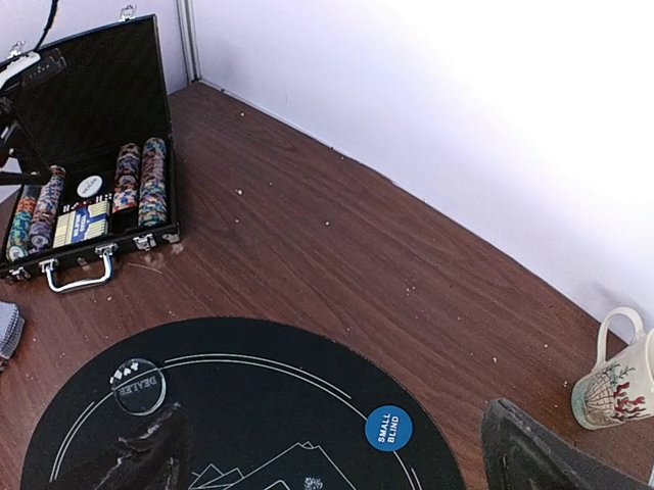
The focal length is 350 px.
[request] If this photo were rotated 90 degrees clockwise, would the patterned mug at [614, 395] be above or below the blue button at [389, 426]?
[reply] below
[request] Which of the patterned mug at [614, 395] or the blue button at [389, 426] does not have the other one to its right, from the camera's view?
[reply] the patterned mug
